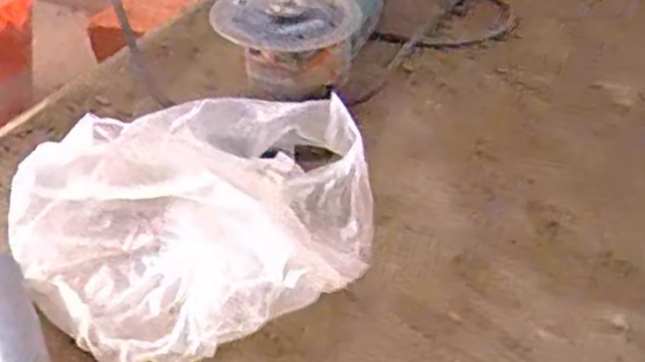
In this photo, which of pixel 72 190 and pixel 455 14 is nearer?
pixel 72 190

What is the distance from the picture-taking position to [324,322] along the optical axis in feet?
1.285

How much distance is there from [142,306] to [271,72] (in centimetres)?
19.4

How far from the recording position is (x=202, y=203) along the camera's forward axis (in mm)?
393

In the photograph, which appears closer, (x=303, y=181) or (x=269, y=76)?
(x=303, y=181)

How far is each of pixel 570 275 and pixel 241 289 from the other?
0.592 feet

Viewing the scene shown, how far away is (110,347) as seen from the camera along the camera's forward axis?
1.158 feet

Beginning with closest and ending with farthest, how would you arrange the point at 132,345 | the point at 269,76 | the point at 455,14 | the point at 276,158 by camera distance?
1. the point at 132,345
2. the point at 276,158
3. the point at 269,76
4. the point at 455,14

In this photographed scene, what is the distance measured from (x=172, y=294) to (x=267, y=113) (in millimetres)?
120

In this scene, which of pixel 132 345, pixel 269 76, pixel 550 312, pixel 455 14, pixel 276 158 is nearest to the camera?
pixel 132 345

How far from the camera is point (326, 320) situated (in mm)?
393

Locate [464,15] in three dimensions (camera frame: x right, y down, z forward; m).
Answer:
(0.136, -0.159, 0.722)

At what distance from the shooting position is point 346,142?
43.2cm

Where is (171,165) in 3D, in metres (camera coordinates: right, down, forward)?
(-0.084, -0.009, 0.424)

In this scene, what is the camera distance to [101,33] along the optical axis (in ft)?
2.211

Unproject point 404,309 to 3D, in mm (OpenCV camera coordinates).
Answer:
(43, 67, 393)

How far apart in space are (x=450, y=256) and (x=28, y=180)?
0.235m

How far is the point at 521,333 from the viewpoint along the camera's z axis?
0.377 meters

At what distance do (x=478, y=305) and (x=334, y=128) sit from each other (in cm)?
12.9

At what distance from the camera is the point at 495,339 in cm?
37.3

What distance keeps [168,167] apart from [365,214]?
4.40 inches

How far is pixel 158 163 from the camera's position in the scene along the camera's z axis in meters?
0.424

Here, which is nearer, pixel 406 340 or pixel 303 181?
pixel 406 340
